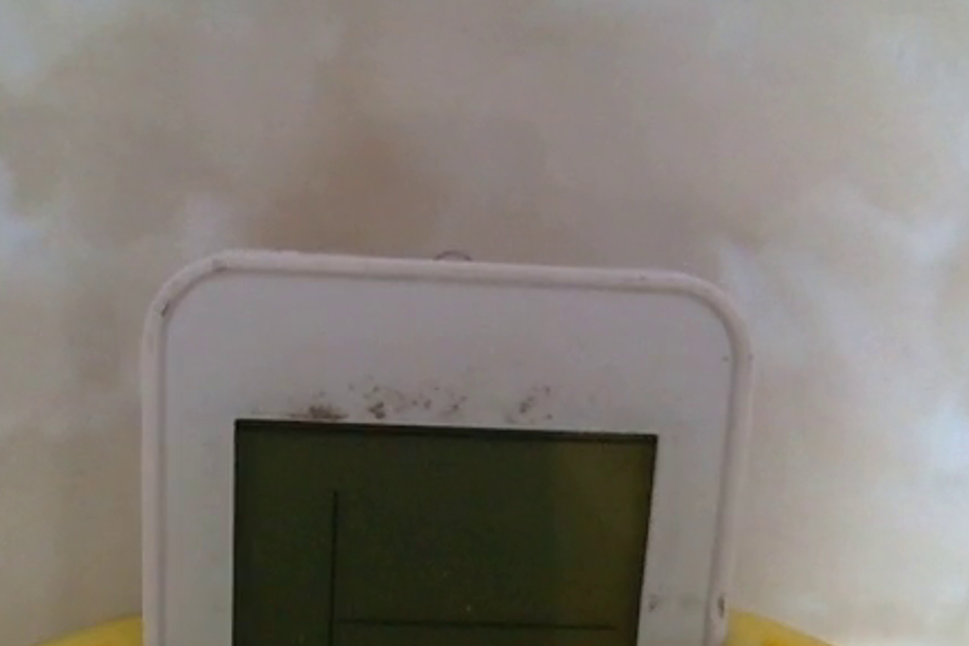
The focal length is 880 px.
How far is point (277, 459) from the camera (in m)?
0.074
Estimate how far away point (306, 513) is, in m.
0.075
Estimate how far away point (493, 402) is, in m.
0.074
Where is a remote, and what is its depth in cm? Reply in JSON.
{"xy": [446, 359], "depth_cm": 7.4}
